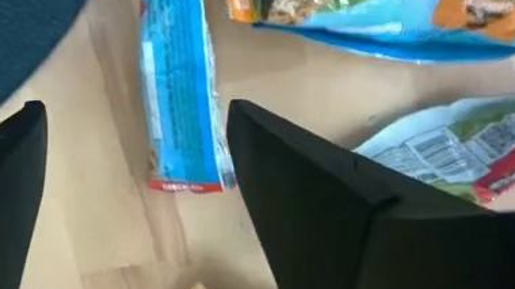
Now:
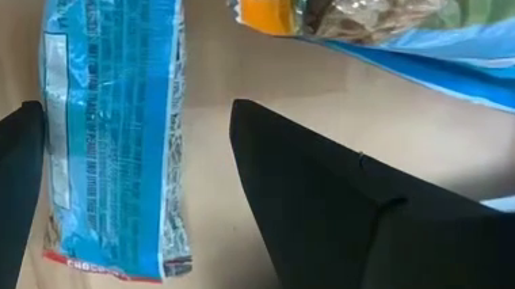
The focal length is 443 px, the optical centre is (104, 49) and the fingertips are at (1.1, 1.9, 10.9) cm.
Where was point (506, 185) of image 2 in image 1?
[415, 106]
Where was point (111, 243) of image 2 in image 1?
[190, 163]
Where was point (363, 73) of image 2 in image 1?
[313, 52]
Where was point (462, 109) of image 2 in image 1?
[376, 66]
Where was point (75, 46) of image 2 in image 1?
[157, 46]
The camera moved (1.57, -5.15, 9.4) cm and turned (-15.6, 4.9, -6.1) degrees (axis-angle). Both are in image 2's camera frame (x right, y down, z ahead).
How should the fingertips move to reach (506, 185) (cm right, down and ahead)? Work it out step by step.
Match in image 1: (415, 106)
Lens distortion: small
With the camera's turn undone = (415, 106) rotated by (15.6, -4.9, 6.1) degrees = (359, 14)
Parallax in y = 14 - 185 = -171 px
Pixels from centre = 14 - 49 = -35 px
Depth = (focal length * move down - pixels from centre * move ahead) / parallax = (443 * (-5.15) - (-35) * 9.4) / (-171) = (-2281.45 - (-329)) / (-171) = -1952.45 / (-171) = 11.4 cm
Right of the camera ~ 10.5 cm
Down from the camera ~ 3.5 cm
Offset = (right, down, depth) - fingertips = (10.5, 3.5, 11.4) - (1.1, 1.9, 10.9) = (9.4, 1.6, 0.5) cm
Would the fingertips close on that exact spot? no
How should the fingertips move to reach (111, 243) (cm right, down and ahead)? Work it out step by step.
Match in image 1: (190, 163)
Lens distortion: small
With the camera's turn undone = (190, 163) rotated by (15.6, -4.9, 6.1) degrees = (143, 46)
Parallax in y = 46 - 243 = -197 px
Pixels from centre = 46 - 49 = -3 px
Depth = (focal length * move down - pixels from centre * move ahead) / parallax = (443 * (-5.15) - (-3) * 9.4) / (-197) = (-2281.45 - (-28.2)) / (-197) = -2253.25 / (-197) = 11.4 cm
Right of the camera = (x - centre x) * depth / focal length = (111 - 104) * 11.4 / 443 = 0.2 cm
Down from the camera = (y - centre y) * depth / focal length = (243 - 49) * 11.4 / 443 = 5.0 cm
Offset = (right, down, depth) - fingertips = (0.2, 5.0, 11.4) - (1.1, 1.9, 10.9) = (-0.9, 3.1, 0.5) cm
Would the fingertips close on that exact spot? no
